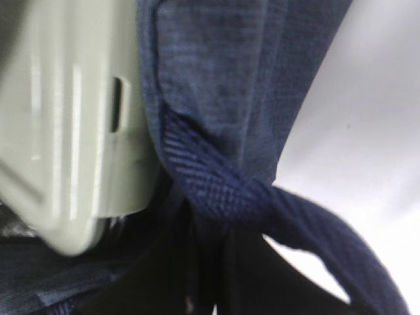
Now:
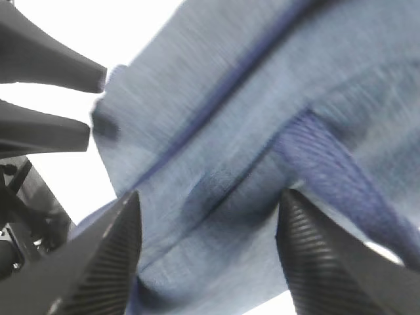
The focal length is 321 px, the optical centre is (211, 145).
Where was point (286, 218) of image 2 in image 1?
on the gripper
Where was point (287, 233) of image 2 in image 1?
on the gripper
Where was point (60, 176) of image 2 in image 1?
out of view
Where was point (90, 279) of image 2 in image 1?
on the gripper
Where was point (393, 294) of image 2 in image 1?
on the gripper
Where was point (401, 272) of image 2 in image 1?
on the gripper
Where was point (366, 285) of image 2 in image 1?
on the gripper
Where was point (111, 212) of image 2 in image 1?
on the gripper
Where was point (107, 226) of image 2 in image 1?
on the gripper
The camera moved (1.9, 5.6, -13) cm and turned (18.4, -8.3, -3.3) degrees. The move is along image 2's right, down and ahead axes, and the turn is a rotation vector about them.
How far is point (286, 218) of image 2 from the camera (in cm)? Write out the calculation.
Same point in image 1: it moves with the camera, so can't triangulate
Depth ≈ 10.7 cm
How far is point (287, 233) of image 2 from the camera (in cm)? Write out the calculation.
Same point in image 1: it moves with the camera, so can't triangulate
Depth ≈ 10.6 cm
